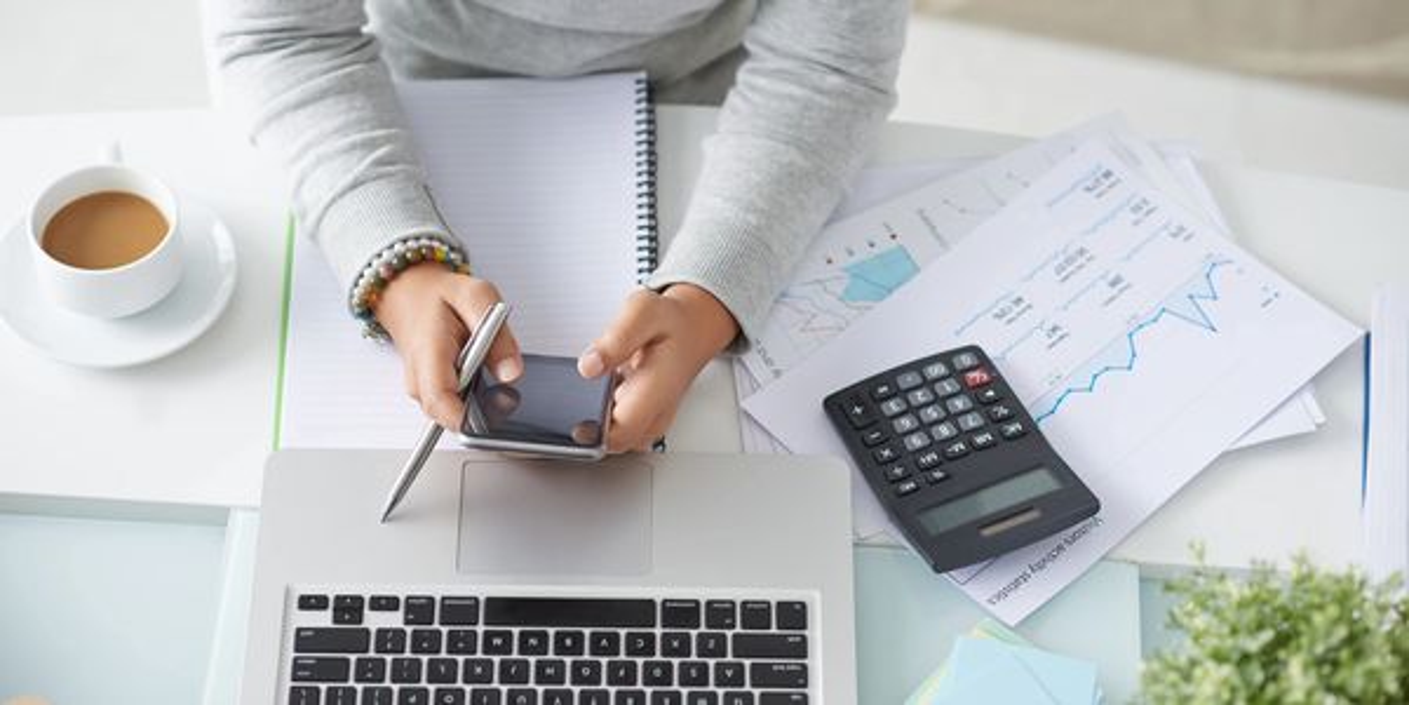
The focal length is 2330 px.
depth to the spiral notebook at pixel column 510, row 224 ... 54 in
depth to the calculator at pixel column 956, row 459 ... 51 in
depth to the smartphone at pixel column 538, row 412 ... 49 in
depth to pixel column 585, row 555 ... 49 in
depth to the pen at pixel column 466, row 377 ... 49 in
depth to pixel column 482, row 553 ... 49 in
